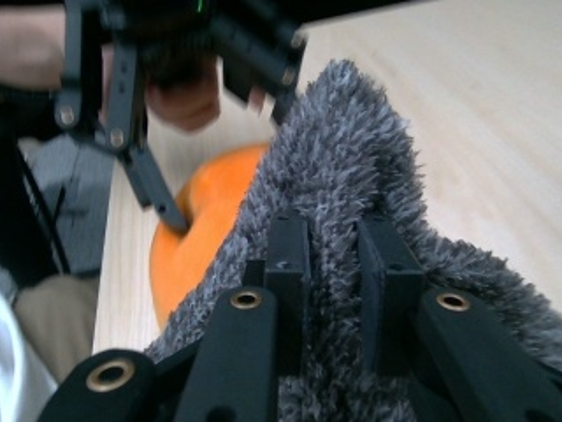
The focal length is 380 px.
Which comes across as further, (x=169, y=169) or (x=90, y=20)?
(x=169, y=169)

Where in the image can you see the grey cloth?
(348, 132)

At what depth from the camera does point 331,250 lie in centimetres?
8.9

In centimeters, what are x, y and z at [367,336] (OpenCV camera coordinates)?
(1.8, 2.6, 7.9)

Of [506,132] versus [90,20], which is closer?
[90,20]

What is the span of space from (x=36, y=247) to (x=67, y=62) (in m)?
0.41

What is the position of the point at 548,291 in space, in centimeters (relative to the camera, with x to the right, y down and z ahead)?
(14.8, 4.4, 20.6)

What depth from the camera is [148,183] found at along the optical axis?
0.16 metres

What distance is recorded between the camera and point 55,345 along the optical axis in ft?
1.03

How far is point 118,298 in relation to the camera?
0.24m

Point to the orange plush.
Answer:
[208,229]

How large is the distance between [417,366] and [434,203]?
0.21 metres

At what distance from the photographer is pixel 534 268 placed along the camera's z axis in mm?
218

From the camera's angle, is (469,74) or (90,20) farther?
(469,74)

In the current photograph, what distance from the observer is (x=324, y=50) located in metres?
0.45

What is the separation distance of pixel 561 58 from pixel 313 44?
264 mm

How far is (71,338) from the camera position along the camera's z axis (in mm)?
318

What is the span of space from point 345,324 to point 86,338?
30.4cm

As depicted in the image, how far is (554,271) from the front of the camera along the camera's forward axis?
0.703 feet
